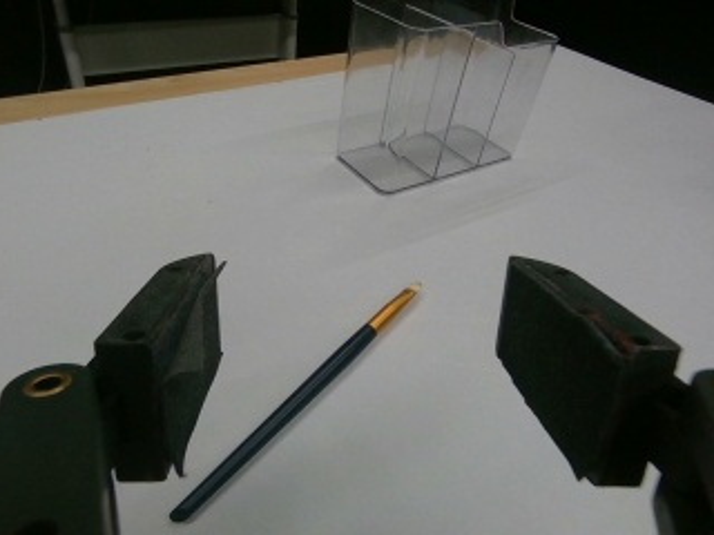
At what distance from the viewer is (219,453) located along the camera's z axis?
0.172 m

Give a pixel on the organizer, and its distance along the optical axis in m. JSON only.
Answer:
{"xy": [442, 94], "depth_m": 0.288}

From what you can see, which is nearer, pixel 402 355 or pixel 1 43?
pixel 402 355

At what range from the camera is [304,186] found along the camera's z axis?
0.313 meters

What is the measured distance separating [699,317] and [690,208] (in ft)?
0.404

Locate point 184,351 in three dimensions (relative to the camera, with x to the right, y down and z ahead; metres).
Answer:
(-0.029, 0.014, 0.078)

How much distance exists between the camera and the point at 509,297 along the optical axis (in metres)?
0.101

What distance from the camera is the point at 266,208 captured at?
0.289 m

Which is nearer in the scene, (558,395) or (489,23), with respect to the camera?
(558,395)

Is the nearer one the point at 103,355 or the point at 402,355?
the point at 103,355

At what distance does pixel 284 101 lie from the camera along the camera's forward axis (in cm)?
40.8

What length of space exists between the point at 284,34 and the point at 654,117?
1414 mm

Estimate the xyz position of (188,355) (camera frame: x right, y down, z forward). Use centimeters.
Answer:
(-2.9, 1.5, 8.0)

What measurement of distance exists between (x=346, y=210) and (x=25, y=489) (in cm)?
25.9

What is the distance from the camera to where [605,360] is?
7.4 centimetres

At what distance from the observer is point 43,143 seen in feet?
1.013

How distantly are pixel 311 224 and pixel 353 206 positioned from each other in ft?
0.113

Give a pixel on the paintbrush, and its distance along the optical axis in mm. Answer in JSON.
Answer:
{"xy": [297, 402], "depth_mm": 187}

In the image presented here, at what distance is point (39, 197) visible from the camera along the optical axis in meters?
0.266
